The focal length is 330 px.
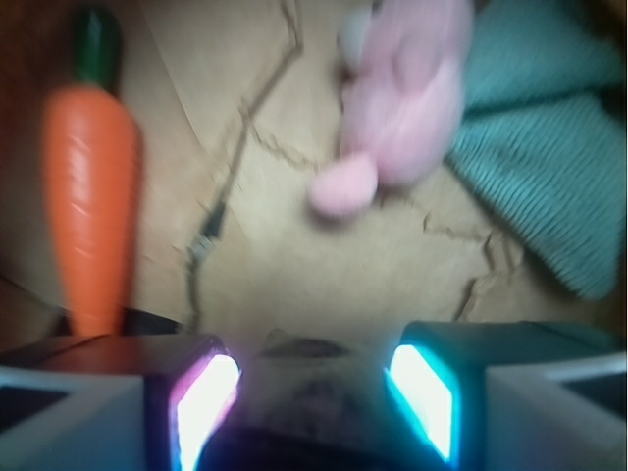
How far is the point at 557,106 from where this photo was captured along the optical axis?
9.8 centimetres

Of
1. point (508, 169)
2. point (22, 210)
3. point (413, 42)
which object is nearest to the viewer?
point (413, 42)

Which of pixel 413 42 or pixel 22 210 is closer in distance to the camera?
pixel 413 42

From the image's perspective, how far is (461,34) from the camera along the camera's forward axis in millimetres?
91

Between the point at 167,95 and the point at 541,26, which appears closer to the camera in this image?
the point at 541,26

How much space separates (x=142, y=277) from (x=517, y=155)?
149 mm

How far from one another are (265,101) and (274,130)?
0.041ft

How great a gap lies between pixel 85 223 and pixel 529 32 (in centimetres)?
16.8

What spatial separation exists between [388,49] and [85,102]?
0.107m

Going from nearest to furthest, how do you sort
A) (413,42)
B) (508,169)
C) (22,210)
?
1. (413,42)
2. (508,169)
3. (22,210)

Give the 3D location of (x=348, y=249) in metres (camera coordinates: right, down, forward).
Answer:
(0.020, 0.004, 0.130)

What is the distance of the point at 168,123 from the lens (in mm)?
130

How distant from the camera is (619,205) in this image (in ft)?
0.293

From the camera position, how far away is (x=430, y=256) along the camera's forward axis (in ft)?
0.425

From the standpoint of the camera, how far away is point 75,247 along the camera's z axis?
0.374ft

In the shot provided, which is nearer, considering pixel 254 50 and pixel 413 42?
pixel 413 42

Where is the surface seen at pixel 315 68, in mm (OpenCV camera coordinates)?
(7, -69, 129)

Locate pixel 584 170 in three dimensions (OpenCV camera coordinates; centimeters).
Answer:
(9.0, -2.2, 9.4)

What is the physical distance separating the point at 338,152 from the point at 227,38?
0.066 metres

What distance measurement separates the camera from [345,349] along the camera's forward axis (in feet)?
0.428

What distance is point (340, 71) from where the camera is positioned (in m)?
0.128

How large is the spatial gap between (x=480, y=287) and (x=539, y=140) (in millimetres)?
59

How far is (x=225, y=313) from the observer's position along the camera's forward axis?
0.132 meters
